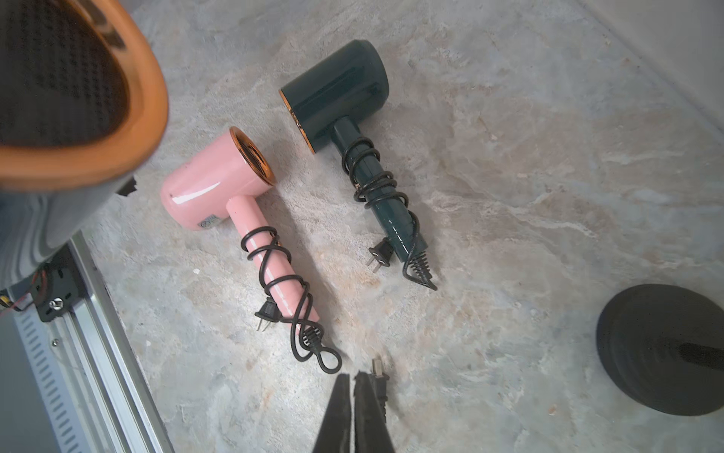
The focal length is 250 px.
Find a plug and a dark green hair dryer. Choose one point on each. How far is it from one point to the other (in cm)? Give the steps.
Plug: pixel (383, 250), depth ≈ 29.7 cm
Dark green hair dryer: pixel (340, 91), depth ≈ 28.3 cm
Difference in the image plane ≈ 17.3 cm
Depth difference = 29.7 - 28.3 = 1.4 cm
Distance = sqrt(difference in the image plane^2 + depth difference^2) = sqrt(17.3^2 + 1.4^2) = 17.4 cm
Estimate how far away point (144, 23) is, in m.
0.43
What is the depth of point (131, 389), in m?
0.34
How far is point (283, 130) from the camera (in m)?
0.36
